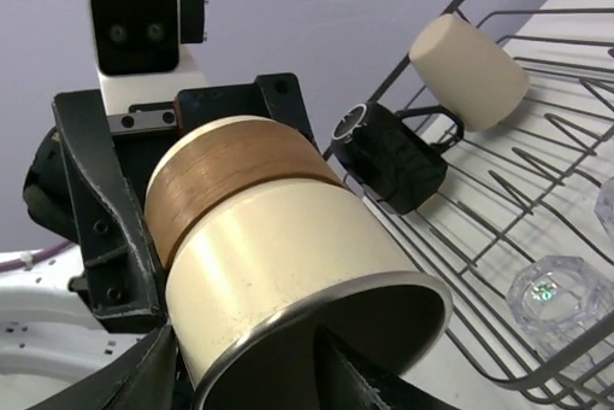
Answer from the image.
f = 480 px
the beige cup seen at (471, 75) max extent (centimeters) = 12.0
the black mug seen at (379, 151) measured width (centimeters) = 12.0
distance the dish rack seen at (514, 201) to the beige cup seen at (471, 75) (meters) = 0.129
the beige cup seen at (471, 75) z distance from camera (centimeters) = 45.3
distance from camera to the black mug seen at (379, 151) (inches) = 18.8
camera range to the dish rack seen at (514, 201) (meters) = 0.438
